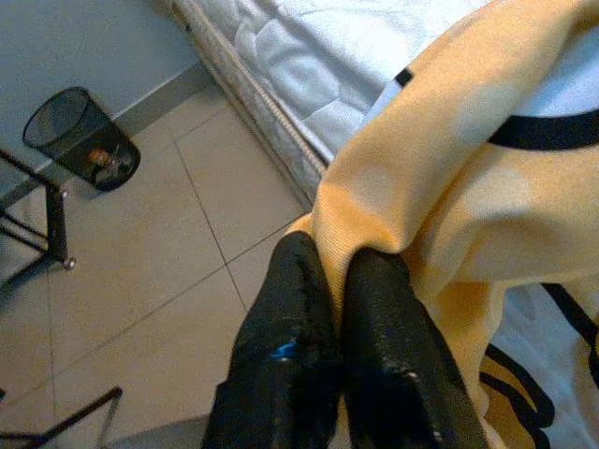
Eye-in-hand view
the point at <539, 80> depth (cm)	7.0
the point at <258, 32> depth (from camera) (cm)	40.5
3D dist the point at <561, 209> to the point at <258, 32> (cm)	40.1
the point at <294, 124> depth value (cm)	39.4
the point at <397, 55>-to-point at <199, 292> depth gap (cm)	70.6
